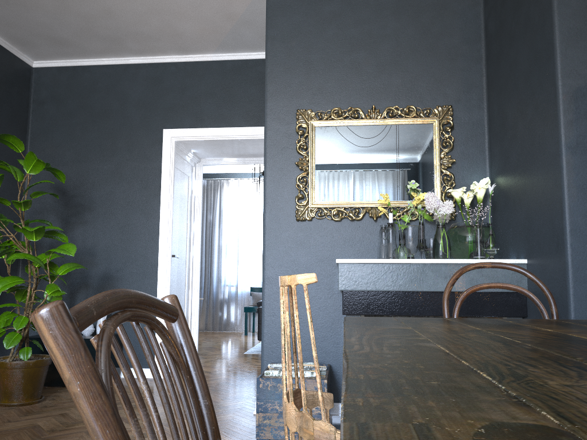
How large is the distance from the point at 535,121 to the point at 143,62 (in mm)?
3703

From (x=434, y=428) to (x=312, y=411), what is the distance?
249 centimetres

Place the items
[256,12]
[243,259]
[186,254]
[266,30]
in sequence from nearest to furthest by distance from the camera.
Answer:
[266,30]
[256,12]
[186,254]
[243,259]

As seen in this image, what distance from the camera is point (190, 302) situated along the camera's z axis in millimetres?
5448

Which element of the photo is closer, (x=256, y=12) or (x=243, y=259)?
(x=256, y=12)

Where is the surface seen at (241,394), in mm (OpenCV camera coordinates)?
(-399, 1265, 3865)

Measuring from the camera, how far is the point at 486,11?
11.1 feet

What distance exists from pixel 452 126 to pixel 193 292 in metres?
3.33

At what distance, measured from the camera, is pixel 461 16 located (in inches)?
137

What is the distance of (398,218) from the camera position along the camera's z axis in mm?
3279

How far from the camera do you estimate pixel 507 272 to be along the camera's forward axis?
2669 millimetres

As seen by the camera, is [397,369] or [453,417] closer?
[453,417]

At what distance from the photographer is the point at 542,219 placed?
2.45 meters

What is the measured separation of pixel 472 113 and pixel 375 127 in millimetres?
647

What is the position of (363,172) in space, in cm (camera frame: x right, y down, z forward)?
(47, -37, 339)

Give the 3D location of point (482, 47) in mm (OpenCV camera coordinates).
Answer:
(1275, -1222, 3431)

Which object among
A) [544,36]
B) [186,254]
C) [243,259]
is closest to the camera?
[544,36]

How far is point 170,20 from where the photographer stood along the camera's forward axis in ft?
13.8

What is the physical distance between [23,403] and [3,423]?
42 centimetres

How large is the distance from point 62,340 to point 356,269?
2.39m

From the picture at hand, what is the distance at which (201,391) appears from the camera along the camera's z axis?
0.68 meters

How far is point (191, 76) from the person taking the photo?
483 cm
